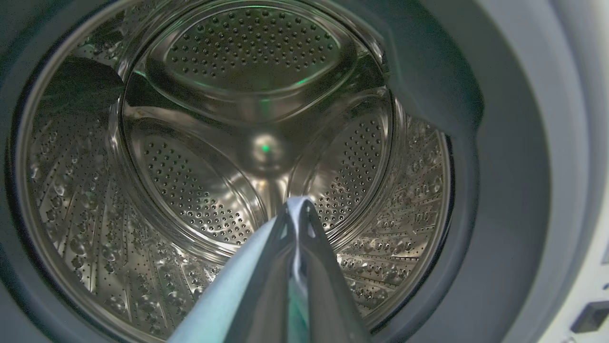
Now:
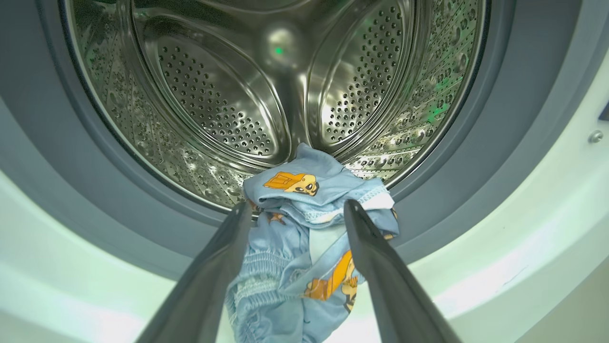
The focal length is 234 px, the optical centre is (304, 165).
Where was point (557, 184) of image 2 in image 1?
out of view
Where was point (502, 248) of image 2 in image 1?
out of view
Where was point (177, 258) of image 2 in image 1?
out of view
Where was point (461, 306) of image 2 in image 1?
out of view
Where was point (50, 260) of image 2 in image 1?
out of view
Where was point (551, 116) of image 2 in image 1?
out of view
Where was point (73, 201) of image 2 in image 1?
out of view
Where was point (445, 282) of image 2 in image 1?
out of view
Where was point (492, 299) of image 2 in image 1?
out of view
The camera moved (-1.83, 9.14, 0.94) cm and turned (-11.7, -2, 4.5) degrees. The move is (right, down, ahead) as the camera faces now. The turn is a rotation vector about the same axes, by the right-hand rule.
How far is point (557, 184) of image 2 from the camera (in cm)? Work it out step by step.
In image 1: out of view, so can't triangulate
Depth by eye ~ 16.4 cm
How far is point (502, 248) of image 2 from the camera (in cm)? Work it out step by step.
In image 1: out of view, so can't triangulate
Depth by eye ~ 19.0 cm
